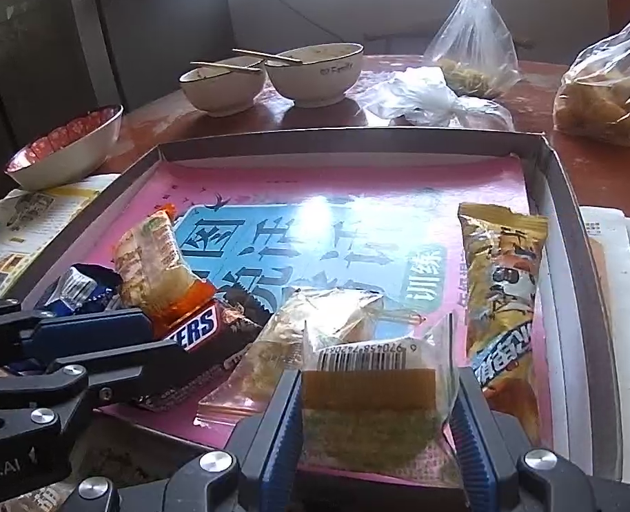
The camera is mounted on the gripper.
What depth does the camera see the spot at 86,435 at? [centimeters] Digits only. 17.0
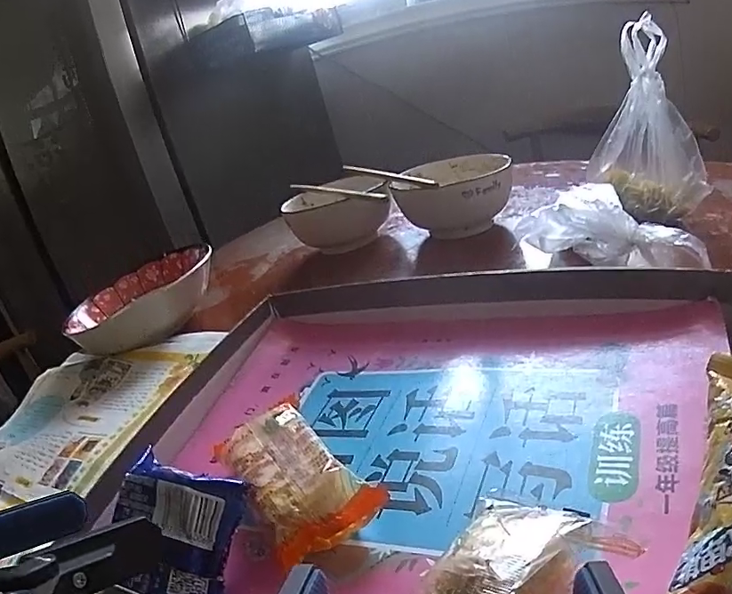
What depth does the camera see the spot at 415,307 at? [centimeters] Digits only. 33.4
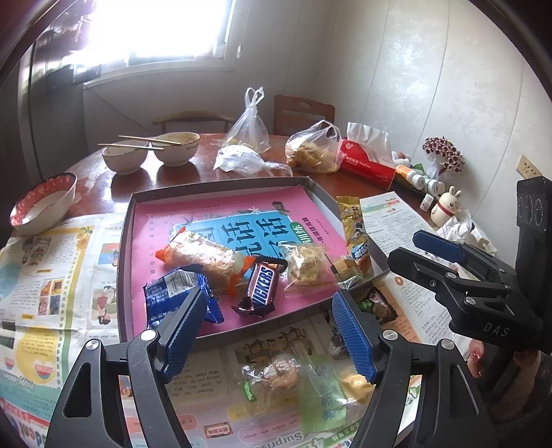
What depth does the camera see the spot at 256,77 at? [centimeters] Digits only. 104.3
